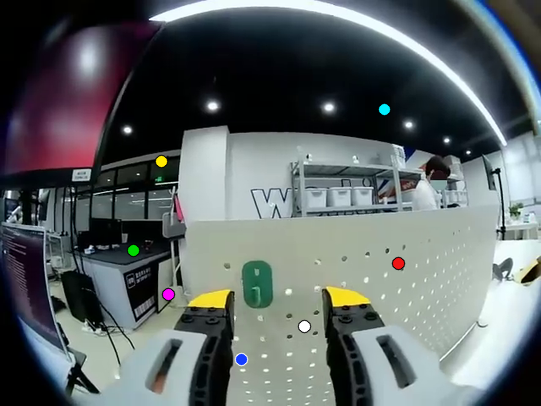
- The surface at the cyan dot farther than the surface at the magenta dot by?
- 0.45 meters
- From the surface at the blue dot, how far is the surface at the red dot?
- 0.19 meters
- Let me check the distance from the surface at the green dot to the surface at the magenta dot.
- 0.75 meters
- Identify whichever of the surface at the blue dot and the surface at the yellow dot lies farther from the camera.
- the surface at the yellow dot
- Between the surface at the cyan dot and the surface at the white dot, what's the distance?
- 3.41 meters
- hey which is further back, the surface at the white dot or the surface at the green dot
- the surface at the green dot
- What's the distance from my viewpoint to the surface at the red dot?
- 0.15 meters
